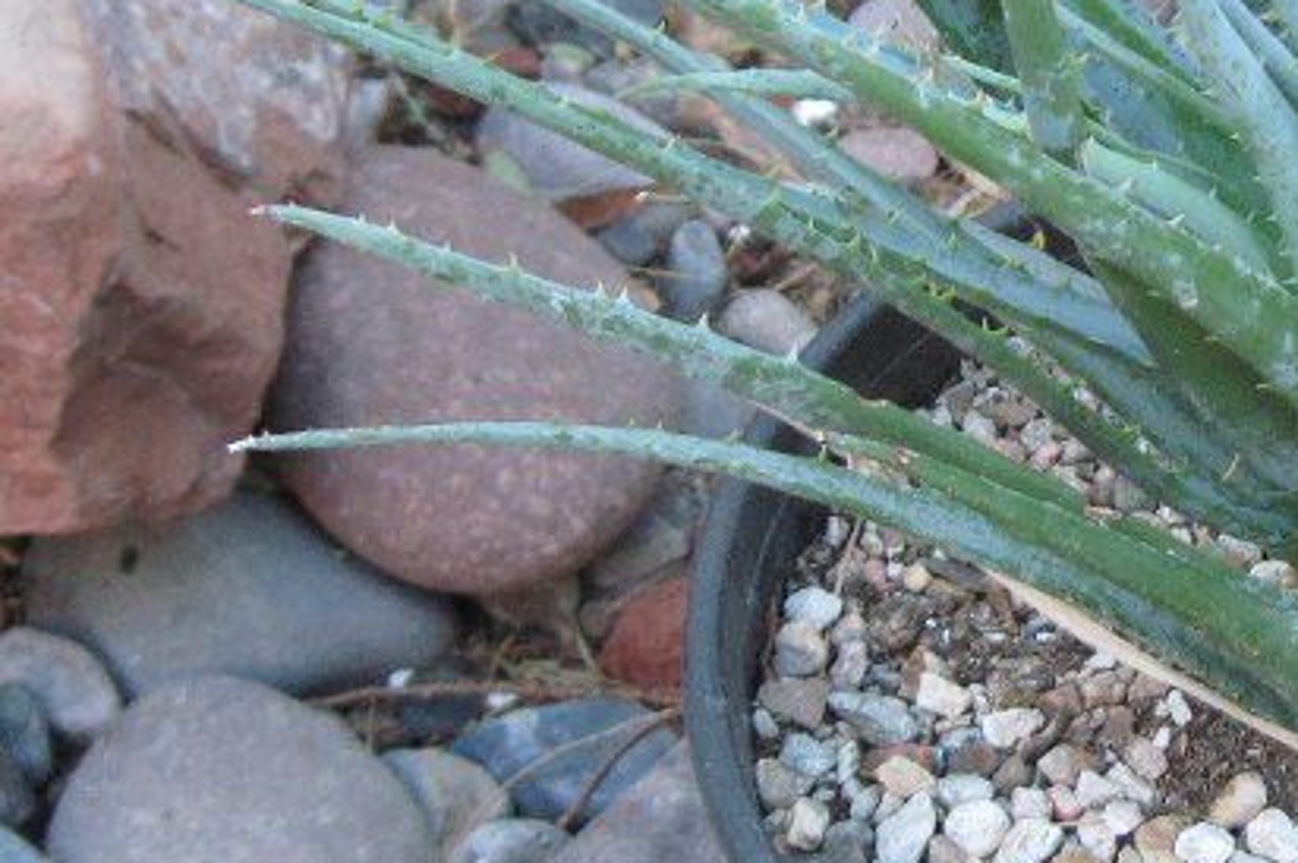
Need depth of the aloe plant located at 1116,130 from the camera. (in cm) Approx. 92.6cm.
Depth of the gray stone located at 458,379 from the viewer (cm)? Approx. 120.9cm.
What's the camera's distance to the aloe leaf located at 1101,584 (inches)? Approx. 35.8in.
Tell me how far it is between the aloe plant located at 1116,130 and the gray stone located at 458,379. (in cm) Approx. 34.9cm.
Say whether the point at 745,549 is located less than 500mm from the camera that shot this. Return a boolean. False
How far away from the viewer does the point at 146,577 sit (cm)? Approx. 120.5cm.
